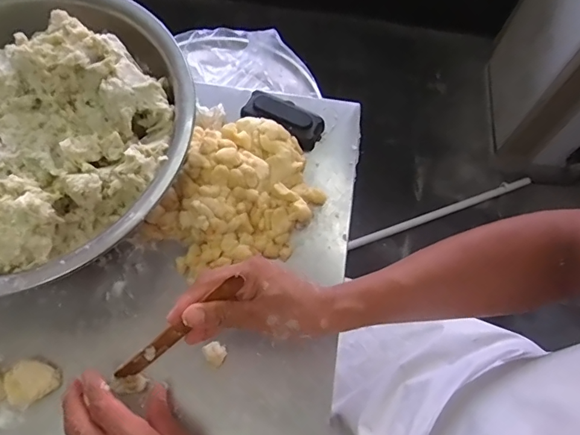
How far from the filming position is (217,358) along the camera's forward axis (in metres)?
0.49

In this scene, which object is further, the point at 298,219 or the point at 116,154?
the point at 298,219

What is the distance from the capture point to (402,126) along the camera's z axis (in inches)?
70.32

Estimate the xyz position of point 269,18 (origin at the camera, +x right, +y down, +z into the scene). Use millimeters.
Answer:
(-91, -869, 1981)

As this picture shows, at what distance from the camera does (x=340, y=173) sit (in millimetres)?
605

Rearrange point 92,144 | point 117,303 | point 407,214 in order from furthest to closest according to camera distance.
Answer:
point 407,214
point 117,303
point 92,144

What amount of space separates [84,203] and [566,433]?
45.1cm

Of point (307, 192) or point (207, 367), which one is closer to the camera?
point (207, 367)

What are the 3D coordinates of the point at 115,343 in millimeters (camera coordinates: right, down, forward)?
(-195, 141, 508)

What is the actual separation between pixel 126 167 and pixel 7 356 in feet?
0.83

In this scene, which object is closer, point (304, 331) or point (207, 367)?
point (304, 331)

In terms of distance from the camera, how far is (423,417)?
53.7cm

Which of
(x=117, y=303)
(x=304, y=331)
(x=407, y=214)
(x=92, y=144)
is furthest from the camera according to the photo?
(x=407, y=214)

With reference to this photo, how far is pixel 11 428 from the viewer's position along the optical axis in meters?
0.47

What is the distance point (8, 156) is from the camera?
0.49 meters

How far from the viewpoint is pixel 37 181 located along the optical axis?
0.47m

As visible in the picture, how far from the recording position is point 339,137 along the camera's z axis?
2.033ft

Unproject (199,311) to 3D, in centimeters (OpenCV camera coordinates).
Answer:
(-8.2, 8.4, 40.8)

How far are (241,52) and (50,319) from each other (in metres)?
0.83

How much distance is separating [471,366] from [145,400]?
0.38 metres

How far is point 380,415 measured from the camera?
0.55 m

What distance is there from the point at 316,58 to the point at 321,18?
0.18 meters

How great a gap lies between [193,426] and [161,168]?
26.8cm
